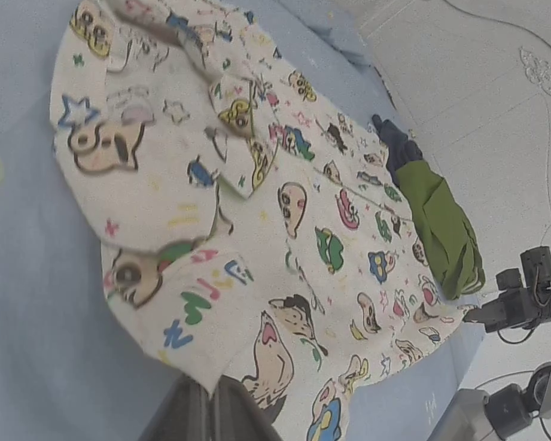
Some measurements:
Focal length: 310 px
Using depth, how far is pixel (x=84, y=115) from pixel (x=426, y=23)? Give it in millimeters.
1520 mm
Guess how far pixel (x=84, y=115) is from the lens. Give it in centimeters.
14.5 cm
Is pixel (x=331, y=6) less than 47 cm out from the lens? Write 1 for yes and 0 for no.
0
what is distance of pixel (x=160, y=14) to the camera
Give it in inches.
8.3 in
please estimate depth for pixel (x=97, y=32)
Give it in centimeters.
16.5 cm
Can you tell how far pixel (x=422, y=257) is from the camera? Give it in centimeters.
51.5 cm
